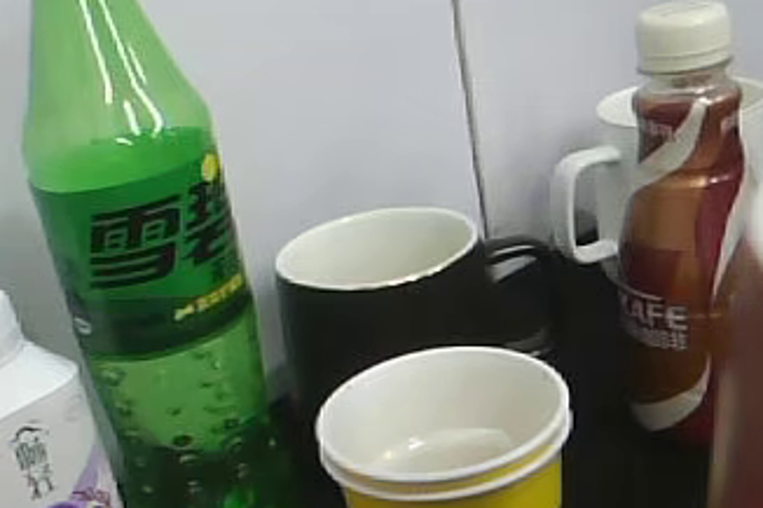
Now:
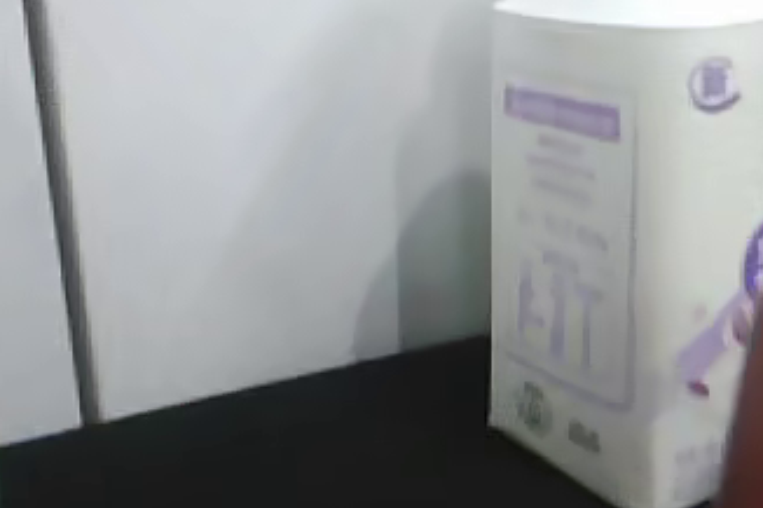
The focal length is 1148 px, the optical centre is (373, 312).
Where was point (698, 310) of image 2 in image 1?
out of view
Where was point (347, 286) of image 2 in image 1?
out of view
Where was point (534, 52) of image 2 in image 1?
out of view
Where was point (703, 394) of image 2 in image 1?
out of view
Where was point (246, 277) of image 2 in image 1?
out of view
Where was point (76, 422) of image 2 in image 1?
out of view
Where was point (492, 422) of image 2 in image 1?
out of view
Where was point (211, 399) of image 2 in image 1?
out of view
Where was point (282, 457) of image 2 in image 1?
out of view
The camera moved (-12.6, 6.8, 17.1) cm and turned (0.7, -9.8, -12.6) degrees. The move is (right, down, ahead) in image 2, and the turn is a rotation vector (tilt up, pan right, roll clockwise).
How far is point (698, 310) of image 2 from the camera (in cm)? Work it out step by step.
In image 1: out of view, so can't triangulate
Depth ≈ 20.7 cm
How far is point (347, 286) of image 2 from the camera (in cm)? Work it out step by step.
In image 1: out of view, so can't triangulate
Depth ≈ 27.6 cm
